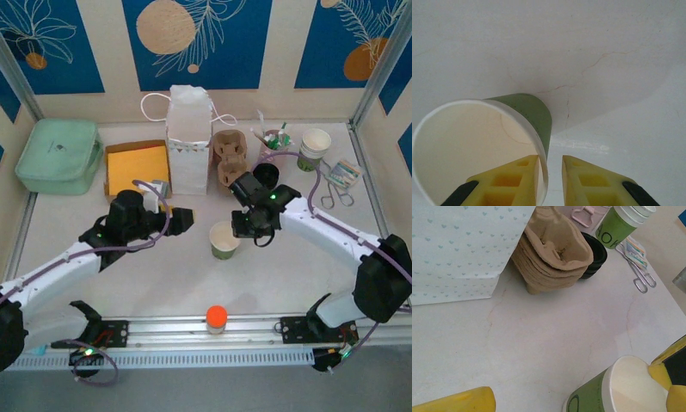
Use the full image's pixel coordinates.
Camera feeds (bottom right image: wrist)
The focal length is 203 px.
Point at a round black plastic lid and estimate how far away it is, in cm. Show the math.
Pixel: (597, 252)
Edges: (593, 275), (594, 237)
Size in pixels = √((594 − 593)² + (275 − 237)²) = 38 px
Actual size ≈ 8.0 cm
Depth = focal length × actual size / size in pixels = 203 × 8.0 / 38 = 42.7 cm
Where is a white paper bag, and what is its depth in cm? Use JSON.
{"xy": [458, 244], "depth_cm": 18.1}
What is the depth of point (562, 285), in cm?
30.4
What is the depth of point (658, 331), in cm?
49.0
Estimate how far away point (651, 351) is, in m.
0.437
